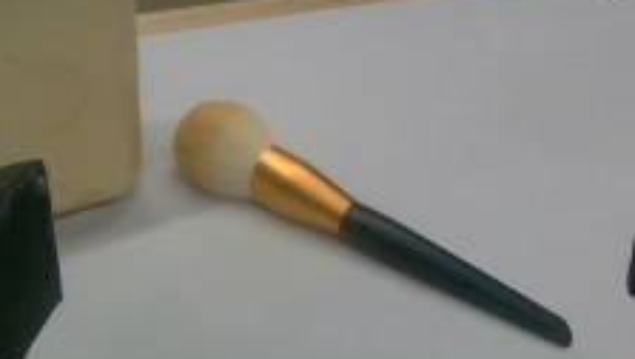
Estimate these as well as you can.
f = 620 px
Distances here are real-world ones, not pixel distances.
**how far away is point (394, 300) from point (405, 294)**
Estimated: 0.6 cm.

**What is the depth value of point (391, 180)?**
Point (391, 180) sits about 32.1 cm away.

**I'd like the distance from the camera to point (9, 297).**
Point (9, 297) sits about 7.7 cm away.

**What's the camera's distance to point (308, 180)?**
The depth is 27.6 cm.

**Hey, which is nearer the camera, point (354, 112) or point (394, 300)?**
Point (394, 300) sits closer.

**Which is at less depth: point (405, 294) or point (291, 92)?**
The closer one is point (405, 294).

